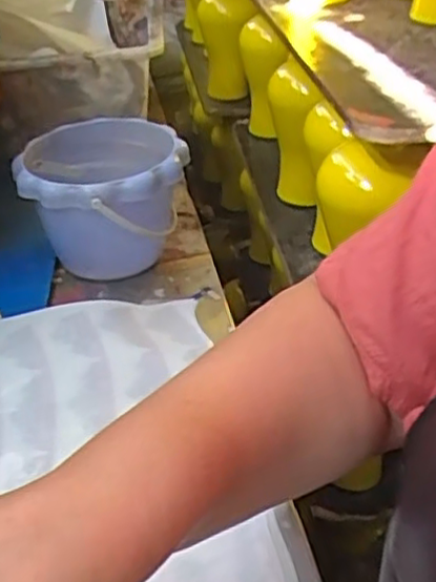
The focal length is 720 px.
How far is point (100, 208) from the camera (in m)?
0.64
